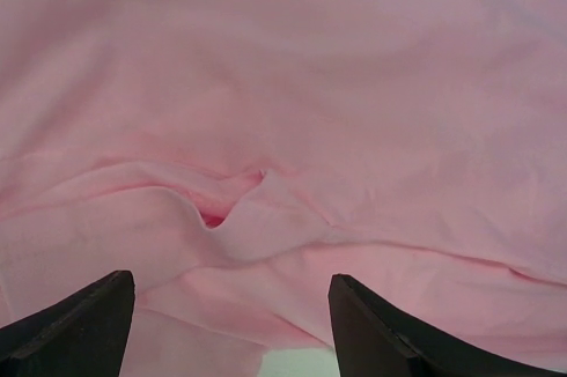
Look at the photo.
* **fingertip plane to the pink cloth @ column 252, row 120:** 0.111 m
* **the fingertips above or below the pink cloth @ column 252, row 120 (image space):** below
